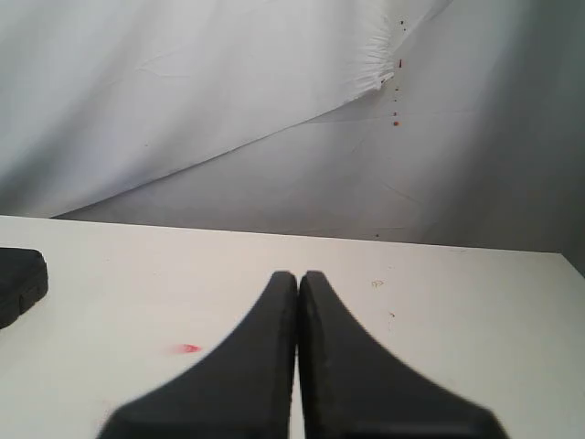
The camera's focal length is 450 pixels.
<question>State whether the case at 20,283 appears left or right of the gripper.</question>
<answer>left</answer>
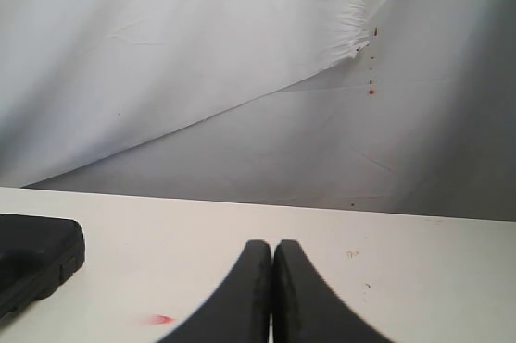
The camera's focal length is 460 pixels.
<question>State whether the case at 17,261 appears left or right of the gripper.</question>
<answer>left</answer>
